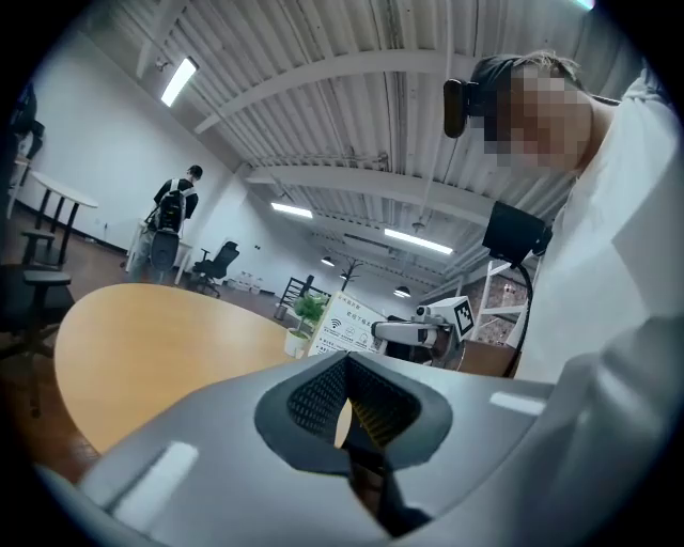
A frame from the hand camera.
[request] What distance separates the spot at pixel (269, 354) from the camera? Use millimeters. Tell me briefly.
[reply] The depth of the spot at pixel (269, 354) is 577mm.
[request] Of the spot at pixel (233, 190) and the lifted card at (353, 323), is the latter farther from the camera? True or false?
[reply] false
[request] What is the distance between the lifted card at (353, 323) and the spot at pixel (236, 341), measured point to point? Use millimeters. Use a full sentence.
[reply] A string stretched from the lifted card at (353, 323) to the spot at pixel (236, 341) would measure 587mm.
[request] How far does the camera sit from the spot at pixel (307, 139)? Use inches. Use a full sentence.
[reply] From the viewpoint of this photo, the spot at pixel (307, 139) is 81.6in away.
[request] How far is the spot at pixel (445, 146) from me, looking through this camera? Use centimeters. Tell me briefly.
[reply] The depth of the spot at pixel (445, 146) is 141.3cm.
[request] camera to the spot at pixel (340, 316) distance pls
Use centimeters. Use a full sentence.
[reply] In this image, the depth of the spot at pixel (340, 316) is roughly 21.1cm.
